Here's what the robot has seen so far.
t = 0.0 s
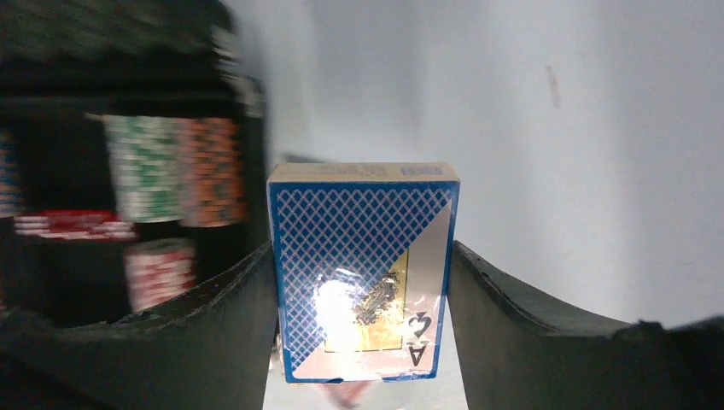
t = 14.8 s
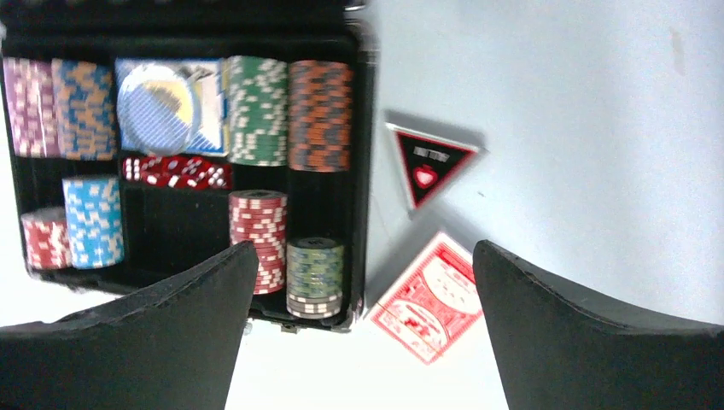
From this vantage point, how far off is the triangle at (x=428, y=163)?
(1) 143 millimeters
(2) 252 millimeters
2

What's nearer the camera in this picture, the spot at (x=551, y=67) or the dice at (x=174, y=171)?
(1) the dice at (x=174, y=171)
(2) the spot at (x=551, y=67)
2

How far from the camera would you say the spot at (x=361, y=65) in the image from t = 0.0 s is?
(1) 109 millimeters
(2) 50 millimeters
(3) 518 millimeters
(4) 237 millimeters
4

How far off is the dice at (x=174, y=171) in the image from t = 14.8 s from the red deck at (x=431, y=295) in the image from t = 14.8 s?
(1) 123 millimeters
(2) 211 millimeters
2

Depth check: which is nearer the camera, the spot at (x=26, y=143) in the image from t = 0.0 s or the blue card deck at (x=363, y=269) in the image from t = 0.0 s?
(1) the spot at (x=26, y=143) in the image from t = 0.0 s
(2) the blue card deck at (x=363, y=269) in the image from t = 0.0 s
2

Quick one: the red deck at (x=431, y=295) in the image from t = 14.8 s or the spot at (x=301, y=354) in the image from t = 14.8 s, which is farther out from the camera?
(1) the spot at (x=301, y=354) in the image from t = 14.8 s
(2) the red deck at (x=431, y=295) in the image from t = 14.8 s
1

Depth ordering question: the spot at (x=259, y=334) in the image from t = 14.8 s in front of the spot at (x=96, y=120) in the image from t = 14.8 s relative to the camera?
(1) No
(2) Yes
1

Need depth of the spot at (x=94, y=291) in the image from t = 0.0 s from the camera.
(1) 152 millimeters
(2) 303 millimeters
2

